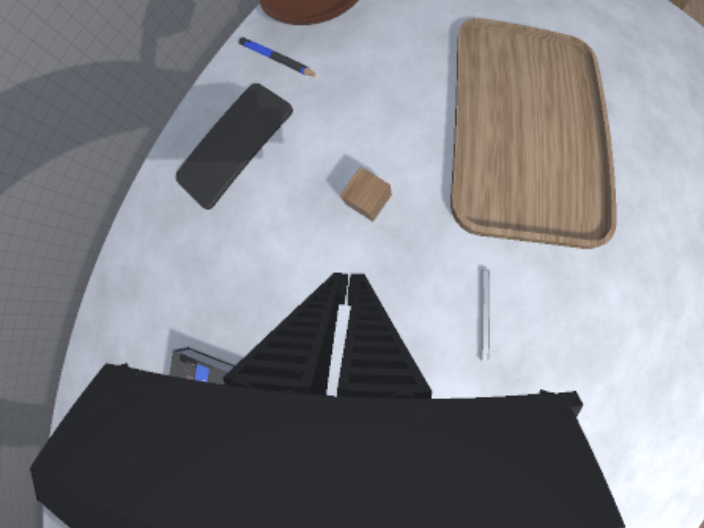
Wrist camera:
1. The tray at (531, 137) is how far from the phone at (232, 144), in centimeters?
about 30.7 cm
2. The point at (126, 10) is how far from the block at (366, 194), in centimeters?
about 52.6 cm
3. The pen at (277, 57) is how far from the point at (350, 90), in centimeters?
about 9.9 cm
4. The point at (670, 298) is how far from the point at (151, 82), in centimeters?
about 84.7 cm
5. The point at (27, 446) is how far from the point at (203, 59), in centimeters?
about 101.1 cm
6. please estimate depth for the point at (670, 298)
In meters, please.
about 0.264 m
